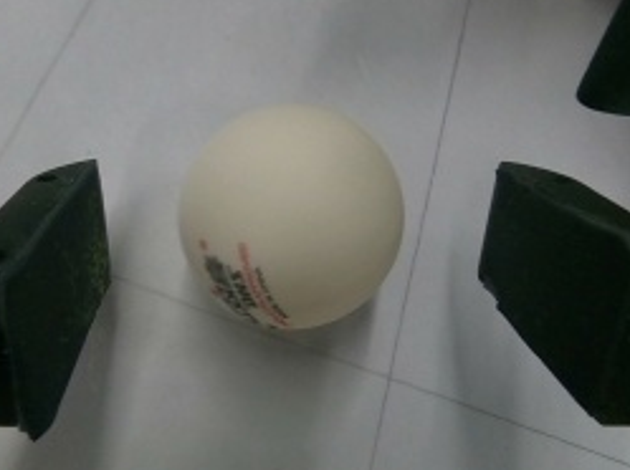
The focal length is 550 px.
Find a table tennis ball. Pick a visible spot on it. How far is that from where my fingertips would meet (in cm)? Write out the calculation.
Where the fingertips would meet: at (284, 221), depth ≈ 10.8 cm
Table tennis ball: at (292, 193), depth ≈ 8.4 cm
Ahead = object depth - fingertip depth = 8.4 - 10.8 = -2.4 cm
Right of the fingertips ≈ 0.0 cm
Down from the fingertips ≈ -0.3 cm
Straight-line distance = √(ahead² + right² + down²) = √((-2.4)² + 0.0² + (-0.3)²) = 2.4 cm
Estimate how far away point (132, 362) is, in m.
0.105
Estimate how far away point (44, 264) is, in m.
0.076
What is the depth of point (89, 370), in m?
0.103
